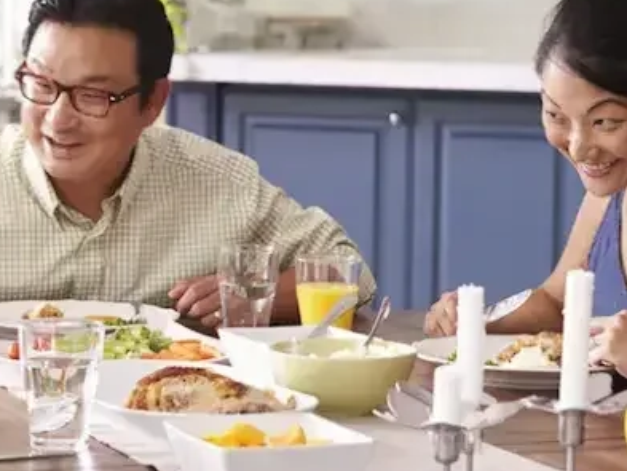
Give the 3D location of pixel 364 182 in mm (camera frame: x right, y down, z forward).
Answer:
(140, -145, 5625)

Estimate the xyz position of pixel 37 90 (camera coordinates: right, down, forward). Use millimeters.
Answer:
(-372, -196, 2762)

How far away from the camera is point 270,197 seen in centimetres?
303

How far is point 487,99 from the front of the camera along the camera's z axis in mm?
5410

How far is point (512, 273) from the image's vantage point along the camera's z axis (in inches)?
215

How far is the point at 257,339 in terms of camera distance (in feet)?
7.41

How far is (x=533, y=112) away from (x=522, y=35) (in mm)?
1419

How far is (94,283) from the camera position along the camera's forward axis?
113 inches

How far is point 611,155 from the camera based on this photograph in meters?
2.47

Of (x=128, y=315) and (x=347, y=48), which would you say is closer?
(x=128, y=315)

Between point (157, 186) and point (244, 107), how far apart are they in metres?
2.86

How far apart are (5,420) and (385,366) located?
0.39 metres

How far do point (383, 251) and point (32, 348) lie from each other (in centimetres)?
379

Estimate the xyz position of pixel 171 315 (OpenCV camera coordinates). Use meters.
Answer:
(-0.18, 0.10, 2.65)

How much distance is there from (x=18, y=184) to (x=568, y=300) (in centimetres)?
129

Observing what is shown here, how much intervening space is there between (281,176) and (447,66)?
640mm

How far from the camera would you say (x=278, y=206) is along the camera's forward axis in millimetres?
3023

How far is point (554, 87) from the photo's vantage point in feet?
8.16

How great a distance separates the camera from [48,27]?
9.11ft
